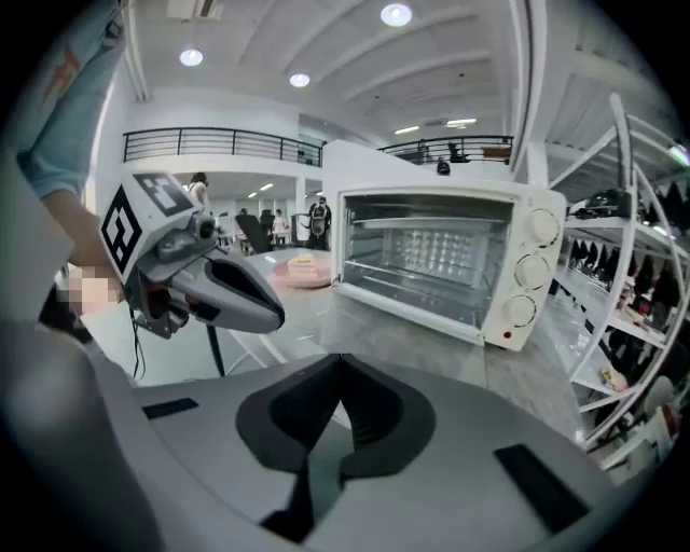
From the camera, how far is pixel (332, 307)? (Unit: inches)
14.0 in
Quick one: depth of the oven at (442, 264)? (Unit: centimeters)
42.9 cm
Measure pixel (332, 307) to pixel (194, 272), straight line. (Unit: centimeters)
27.5 cm
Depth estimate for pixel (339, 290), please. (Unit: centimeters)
39.6 cm
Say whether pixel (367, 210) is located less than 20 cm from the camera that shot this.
no
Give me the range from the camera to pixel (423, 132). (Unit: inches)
209.2 in
